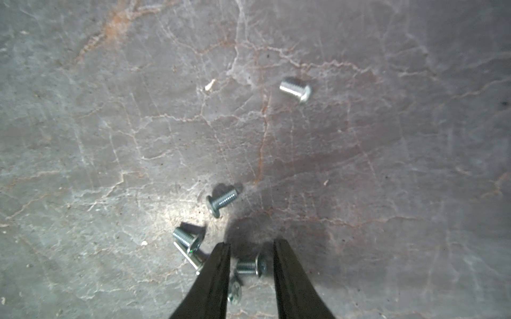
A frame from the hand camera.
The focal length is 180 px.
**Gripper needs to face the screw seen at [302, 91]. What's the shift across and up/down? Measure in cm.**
2.2 centimetres right, 7.6 centimetres up.

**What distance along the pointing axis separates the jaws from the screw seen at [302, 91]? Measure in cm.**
2.0 centimetres.

